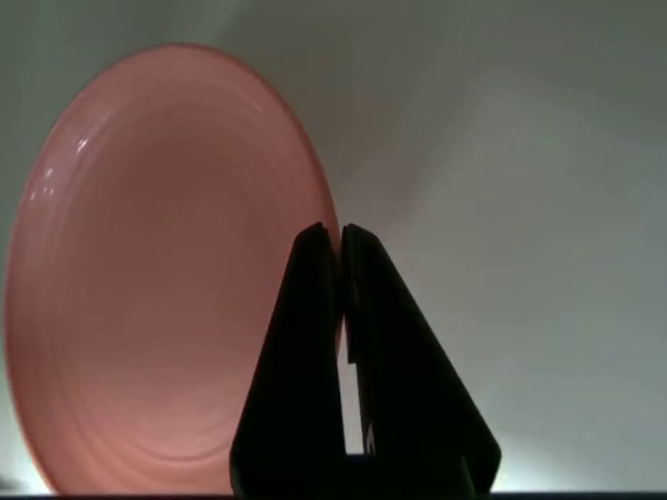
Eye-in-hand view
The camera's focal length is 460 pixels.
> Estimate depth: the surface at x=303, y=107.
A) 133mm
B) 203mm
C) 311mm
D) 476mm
B) 203mm
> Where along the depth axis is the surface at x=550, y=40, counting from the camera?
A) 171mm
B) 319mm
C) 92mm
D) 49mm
A) 171mm
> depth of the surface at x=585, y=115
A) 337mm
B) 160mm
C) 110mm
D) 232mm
B) 160mm
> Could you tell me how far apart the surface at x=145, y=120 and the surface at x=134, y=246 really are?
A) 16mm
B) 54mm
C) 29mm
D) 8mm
B) 54mm
